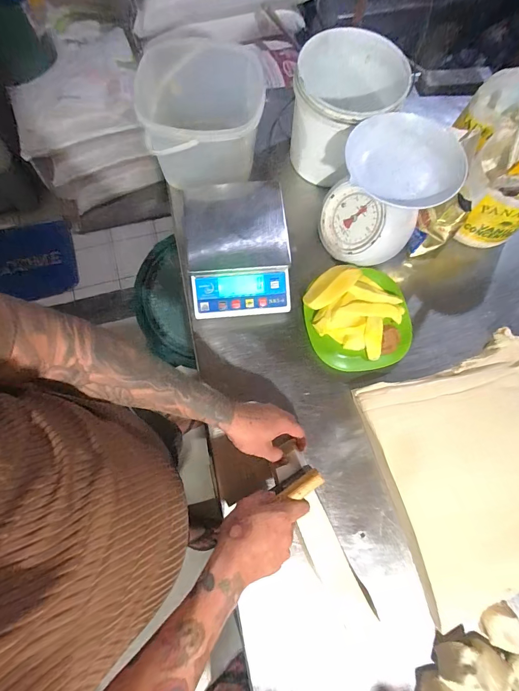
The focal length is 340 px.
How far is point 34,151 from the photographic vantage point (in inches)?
50.25

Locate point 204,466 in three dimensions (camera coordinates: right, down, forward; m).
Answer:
(-0.211, 0.468, 1.312)

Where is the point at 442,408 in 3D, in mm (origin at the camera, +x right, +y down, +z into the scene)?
(318, 110, 591)

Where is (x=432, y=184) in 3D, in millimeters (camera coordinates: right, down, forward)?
(290, -270, 568)

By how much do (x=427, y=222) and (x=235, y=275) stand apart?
36.9 cm

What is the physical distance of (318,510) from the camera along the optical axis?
1.838 ft

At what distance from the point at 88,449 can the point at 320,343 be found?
16.49 inches

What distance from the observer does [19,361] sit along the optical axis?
0.312 m

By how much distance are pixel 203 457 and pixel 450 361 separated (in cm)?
97.6

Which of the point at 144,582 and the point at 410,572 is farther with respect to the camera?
the point at 410,572

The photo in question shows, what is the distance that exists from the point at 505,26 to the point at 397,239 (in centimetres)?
168.0

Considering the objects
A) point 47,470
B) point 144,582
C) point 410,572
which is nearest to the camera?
point 47,470

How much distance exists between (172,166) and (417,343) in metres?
0.580

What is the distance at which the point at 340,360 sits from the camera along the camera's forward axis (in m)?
0.622

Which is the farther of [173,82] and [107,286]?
[107,286]

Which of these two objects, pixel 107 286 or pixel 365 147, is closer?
pixel 365 147

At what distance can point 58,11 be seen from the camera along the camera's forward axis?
4.358 feet

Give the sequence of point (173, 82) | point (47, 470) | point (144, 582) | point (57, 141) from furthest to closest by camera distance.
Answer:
point (57, 141)
point (173, 82)
point (144, 582)
point (47, 470)

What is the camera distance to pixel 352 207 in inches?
25.23

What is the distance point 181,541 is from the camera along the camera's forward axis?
0.385 metres

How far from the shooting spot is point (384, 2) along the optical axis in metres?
1.334

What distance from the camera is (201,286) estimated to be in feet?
1.958

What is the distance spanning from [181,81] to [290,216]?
0.322 m
